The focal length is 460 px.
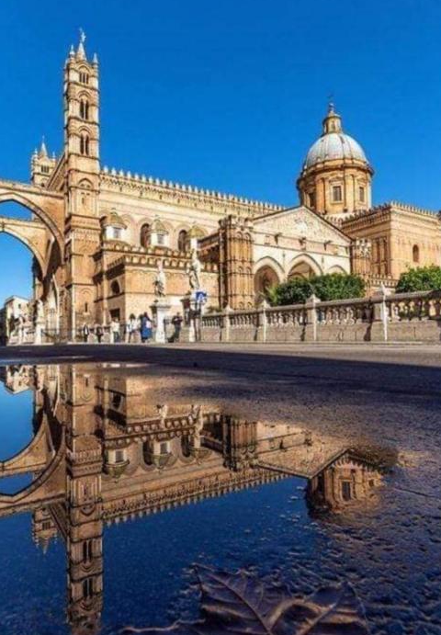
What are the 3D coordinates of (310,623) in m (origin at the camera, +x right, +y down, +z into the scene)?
(0.15, 0.49, 0.76)

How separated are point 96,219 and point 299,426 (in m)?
38.5

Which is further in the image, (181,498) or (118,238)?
(118,238)

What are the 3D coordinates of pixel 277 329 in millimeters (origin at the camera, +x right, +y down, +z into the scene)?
(2272, 455, 18397)

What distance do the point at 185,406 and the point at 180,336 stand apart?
21293 millimetres

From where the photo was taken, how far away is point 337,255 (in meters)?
43.6

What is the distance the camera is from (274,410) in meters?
3.10

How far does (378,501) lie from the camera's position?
1.36 metres

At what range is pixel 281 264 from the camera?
3967 centimetres

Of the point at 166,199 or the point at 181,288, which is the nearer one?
the point at 181,288

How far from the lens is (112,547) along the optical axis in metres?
1.03

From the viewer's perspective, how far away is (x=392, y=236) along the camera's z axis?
151 ft

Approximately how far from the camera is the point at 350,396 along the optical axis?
12.5 feet

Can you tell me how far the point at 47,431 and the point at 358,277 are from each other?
38823 mm

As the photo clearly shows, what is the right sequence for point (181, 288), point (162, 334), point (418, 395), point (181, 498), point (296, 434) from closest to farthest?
point (181, 498)
point (296, 434)
point (418, 395)
point (162, 334)
point (181, 288)

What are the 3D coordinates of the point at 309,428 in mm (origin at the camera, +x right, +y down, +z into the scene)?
(463, 581, 2446)

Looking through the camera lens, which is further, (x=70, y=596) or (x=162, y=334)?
(x=162, y=334)

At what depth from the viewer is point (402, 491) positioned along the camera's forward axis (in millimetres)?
1446

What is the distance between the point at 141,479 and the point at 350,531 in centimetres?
71

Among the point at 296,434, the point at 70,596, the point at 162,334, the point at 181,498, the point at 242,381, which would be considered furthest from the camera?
the point at 162,334

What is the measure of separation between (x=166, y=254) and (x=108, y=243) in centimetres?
514

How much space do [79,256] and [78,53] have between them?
727 inches

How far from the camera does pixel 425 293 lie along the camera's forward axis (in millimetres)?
13508
